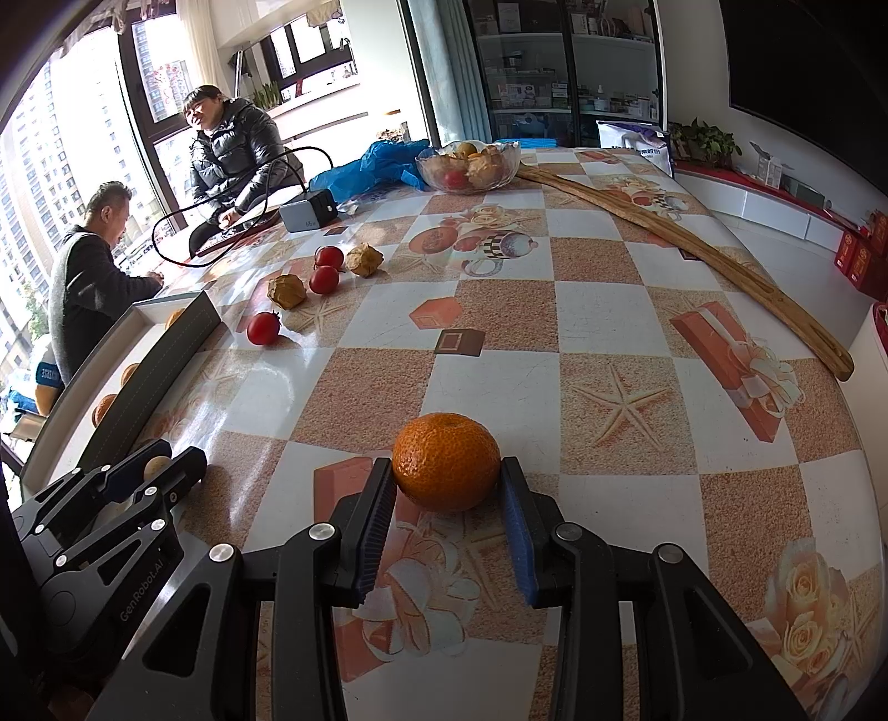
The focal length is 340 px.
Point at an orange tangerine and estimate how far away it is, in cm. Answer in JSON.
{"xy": [447, 462], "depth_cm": 10.1}
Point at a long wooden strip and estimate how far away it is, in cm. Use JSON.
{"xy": [688, 239], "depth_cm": 21.3}
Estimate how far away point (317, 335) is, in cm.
20.9
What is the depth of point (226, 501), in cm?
13.5
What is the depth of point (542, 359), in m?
0.163
